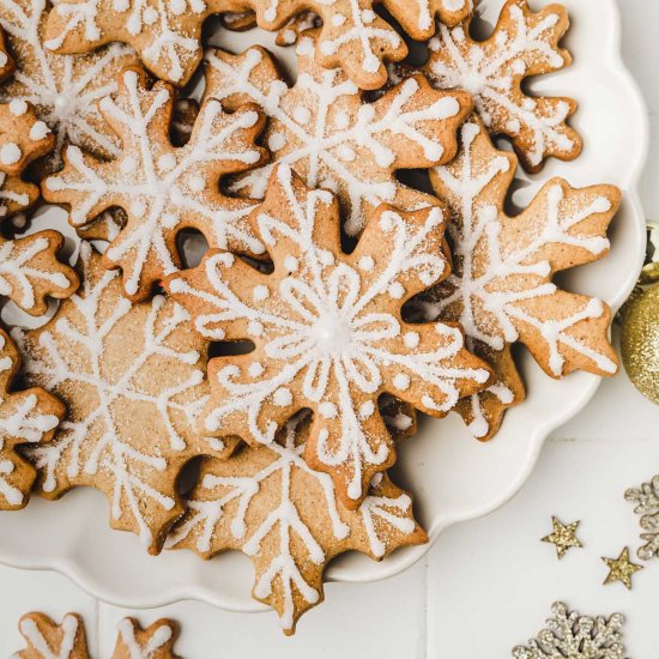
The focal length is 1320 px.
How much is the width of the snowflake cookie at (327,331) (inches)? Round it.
approximately 3 in
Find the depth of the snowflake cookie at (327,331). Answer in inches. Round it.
approximately 13 in
